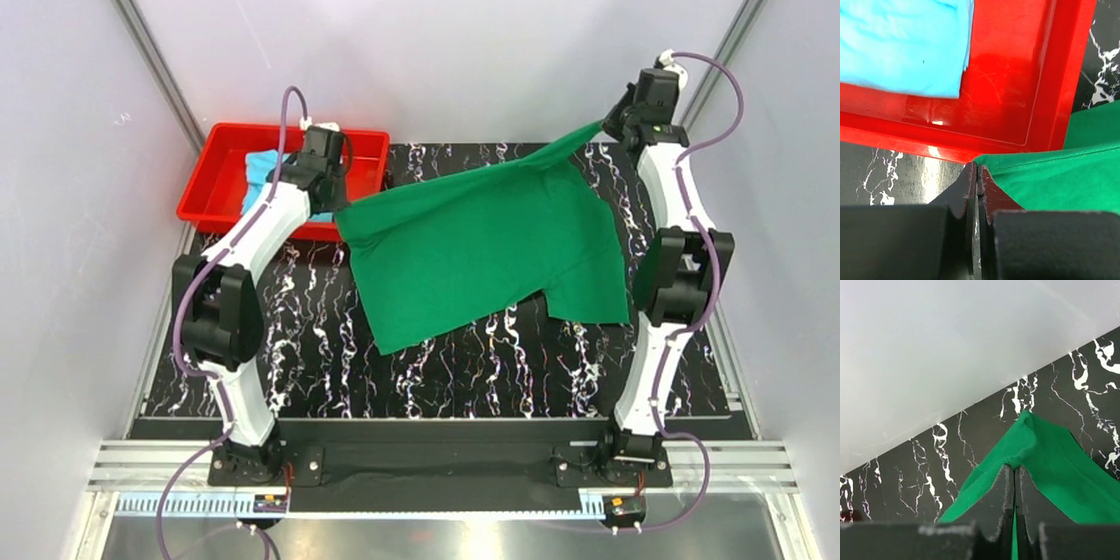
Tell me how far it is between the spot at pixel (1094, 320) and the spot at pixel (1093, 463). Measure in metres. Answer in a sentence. That's roughly 0.161 m.
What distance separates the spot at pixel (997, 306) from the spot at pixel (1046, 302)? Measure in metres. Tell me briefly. approx 0.049 m
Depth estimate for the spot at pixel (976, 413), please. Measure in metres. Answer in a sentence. I'd estimate 0.425 m.
